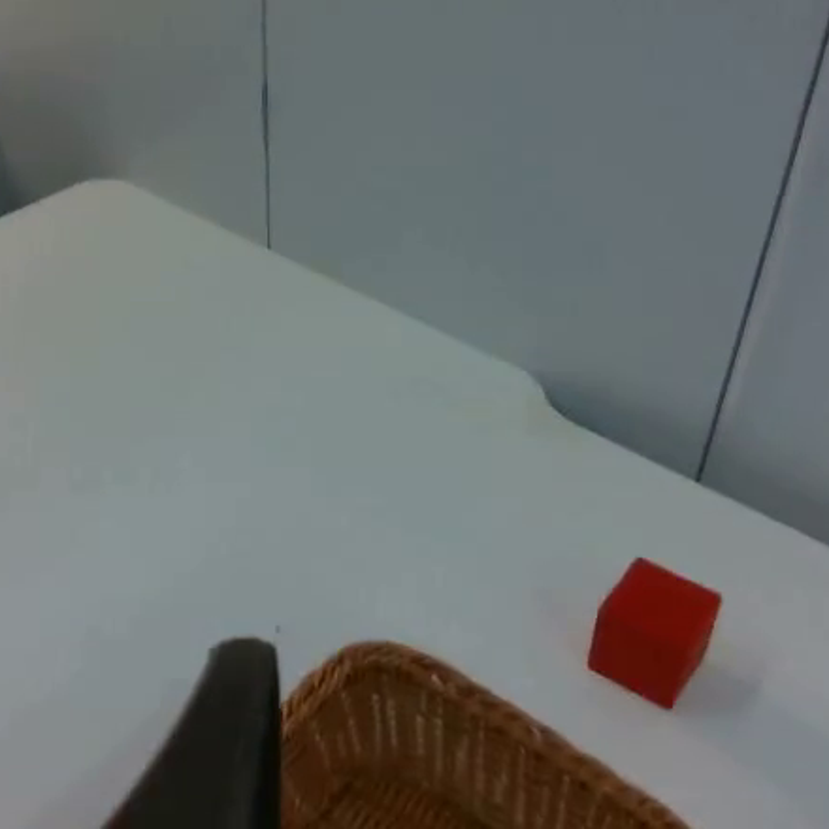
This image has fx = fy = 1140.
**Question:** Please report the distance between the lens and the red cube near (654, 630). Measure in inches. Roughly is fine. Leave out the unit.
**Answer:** 23

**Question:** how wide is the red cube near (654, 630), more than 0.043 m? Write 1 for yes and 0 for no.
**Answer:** 1

